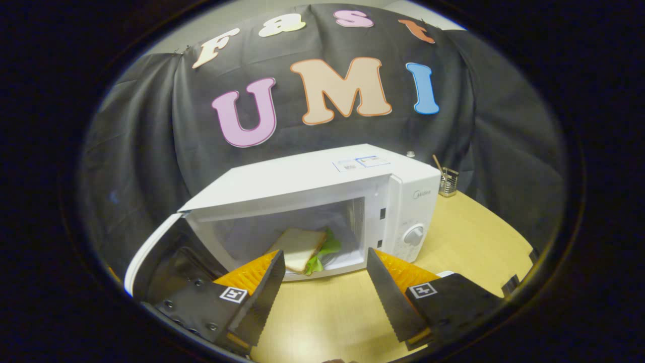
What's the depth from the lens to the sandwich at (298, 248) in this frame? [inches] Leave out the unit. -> 12.0
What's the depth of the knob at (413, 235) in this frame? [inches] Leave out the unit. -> 9.2
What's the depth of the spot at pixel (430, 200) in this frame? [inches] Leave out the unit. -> 8.4
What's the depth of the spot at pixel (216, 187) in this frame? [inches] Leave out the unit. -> 10.6
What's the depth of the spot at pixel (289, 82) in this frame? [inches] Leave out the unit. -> 18.6
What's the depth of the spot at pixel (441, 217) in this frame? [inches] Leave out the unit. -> 16.6
